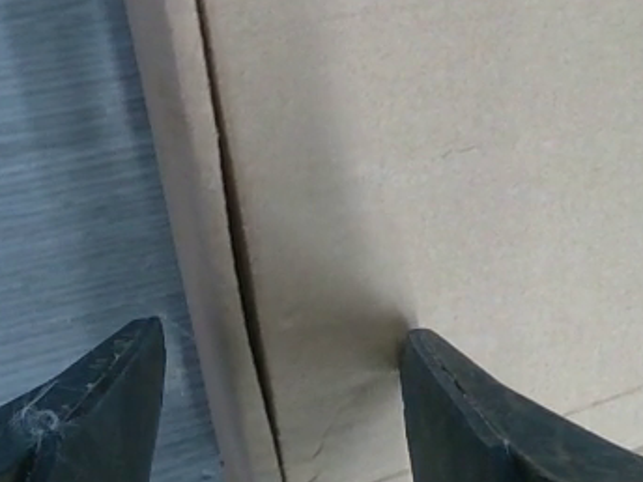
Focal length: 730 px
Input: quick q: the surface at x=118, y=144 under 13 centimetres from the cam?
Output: no
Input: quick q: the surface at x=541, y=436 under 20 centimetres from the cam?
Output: yes
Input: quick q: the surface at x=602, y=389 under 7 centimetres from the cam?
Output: no
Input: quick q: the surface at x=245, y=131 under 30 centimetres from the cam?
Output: yes
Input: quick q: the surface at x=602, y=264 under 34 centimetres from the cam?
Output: yes
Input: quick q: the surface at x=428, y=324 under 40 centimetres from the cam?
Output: yes
